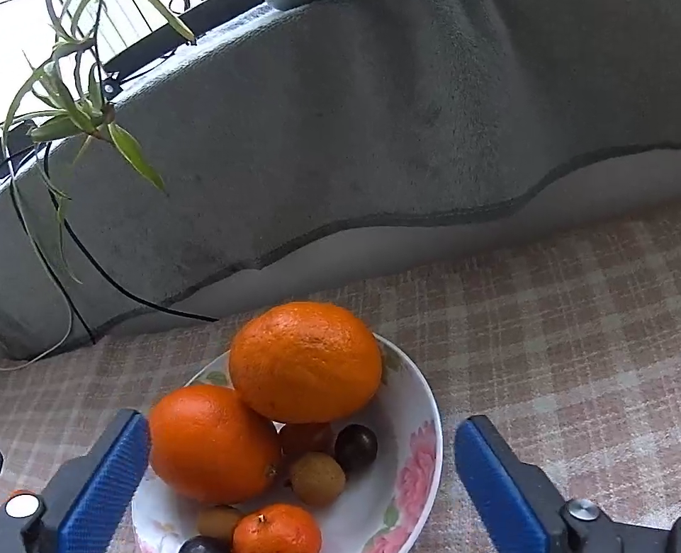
What's the depth to point column 84, row 247? A rough figure will do. Don't use digits.
Thirty-five centimetres
How far does point column 77, row 6 lie from the point of view of this shot? A rough figure will do. Don't use digits.
Sixteen centimetres
From where this photo was taken, how far away is point column 219, row 34? A rough figure will do. Don't use digits.
Twenty-eight centimetres
Is point column 95, row 182 further away from the camera than point column 16, row 392? Answer yes or no.
No
Point column 289, row 354 or point column 49, row 350: which one is nearer the camera?
Point column 289, row 354
Between point column 77, row 6 and point column 16, row 392, what's the distance? A rough figure will do. Don't use digits.
Forty-seven centimetres
